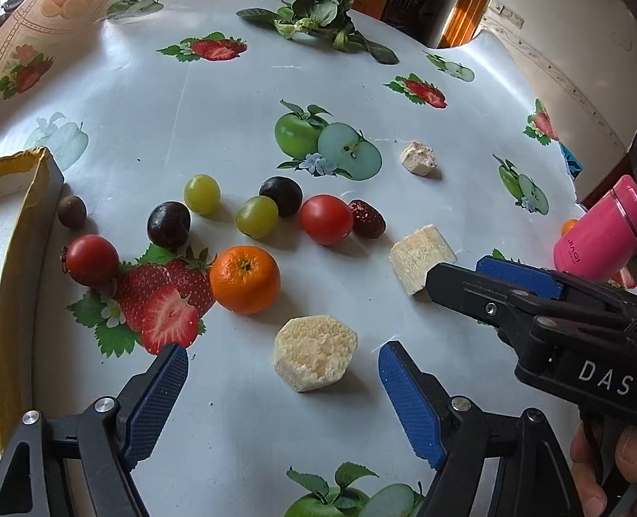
1. How far away from the viewer does the surface at column 436, row 290 sit? No need to be exact. Write numbers in words.
Twelve centimetres
2. depth from camera for the surface at column 325, row 498
No need to be exact. Write numbers in words.
Eleven centimetres
3. I want to know how far the surface at column 101, row 268 is from the camera. No need to be exact. Write numbers in words.
Twelve centimetres
4. distance from camera to the surface at column 417, row 398? No need to be exact. Write numbers in words.
Eight centimetres
5. Give an estimate of the distance between the surface at column 417, row 398 and the surface at column 101, row 268. No need to be exact. Write numbers in words.
Sixteen centimetres
